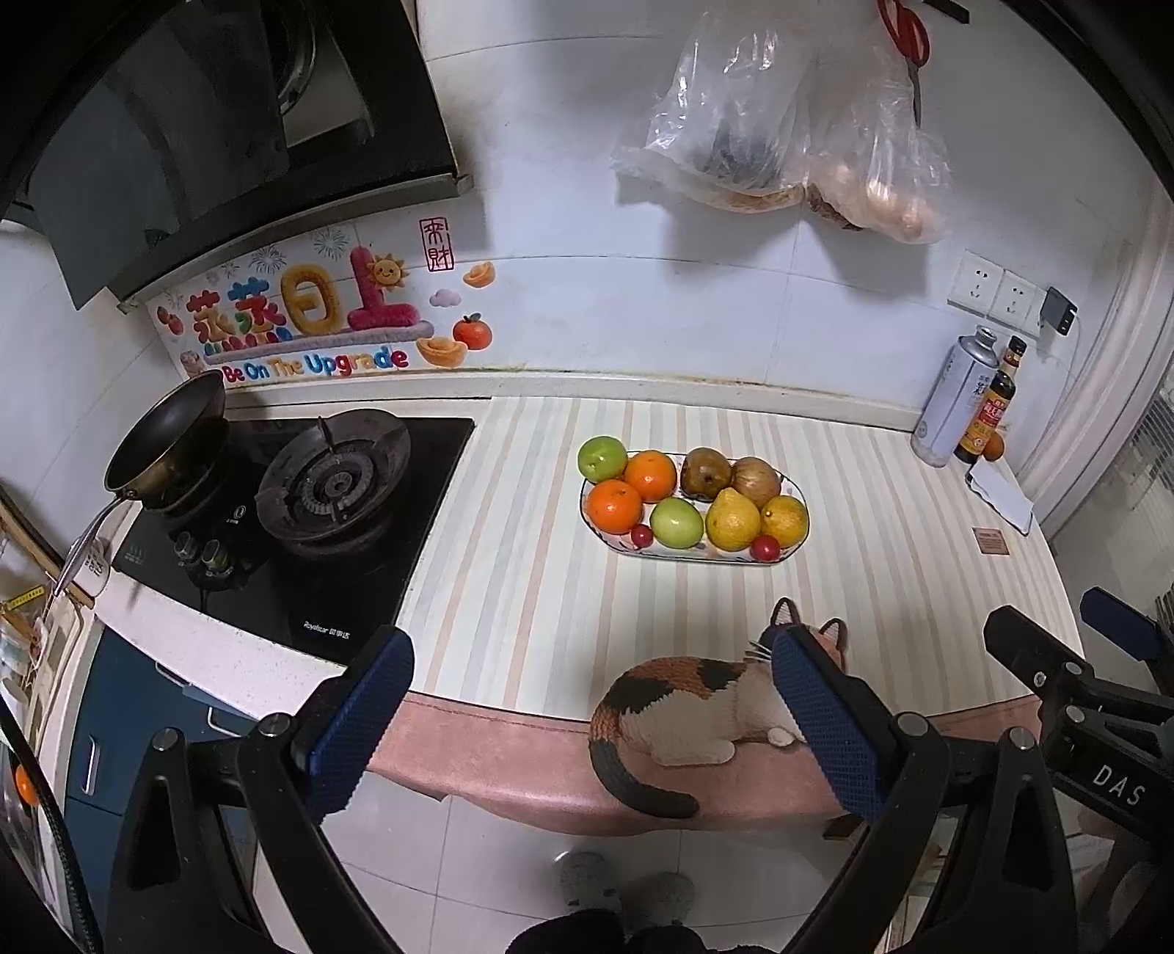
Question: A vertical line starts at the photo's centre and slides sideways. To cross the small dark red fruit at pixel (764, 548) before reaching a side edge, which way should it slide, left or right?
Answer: right

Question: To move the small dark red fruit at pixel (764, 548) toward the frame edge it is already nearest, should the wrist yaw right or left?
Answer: left

